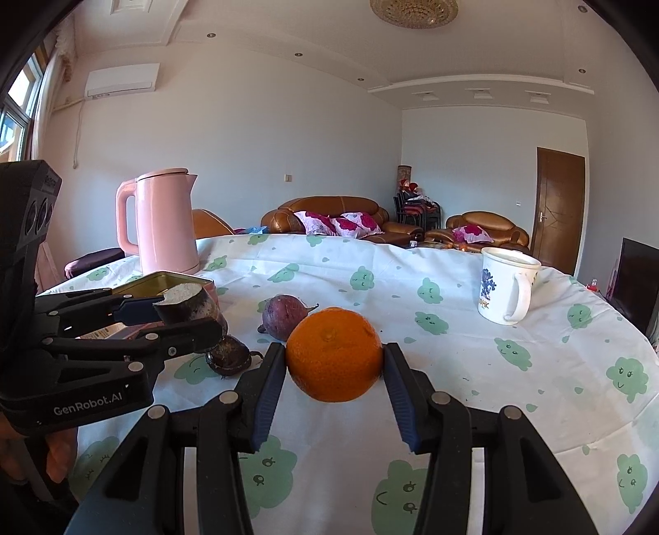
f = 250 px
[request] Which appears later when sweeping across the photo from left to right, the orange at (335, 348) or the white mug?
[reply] The white mug
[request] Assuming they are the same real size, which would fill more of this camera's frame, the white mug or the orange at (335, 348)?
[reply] The orange
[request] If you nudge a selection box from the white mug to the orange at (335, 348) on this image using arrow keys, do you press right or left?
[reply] Left
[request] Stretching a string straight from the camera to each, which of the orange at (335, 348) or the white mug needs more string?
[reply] The white mug
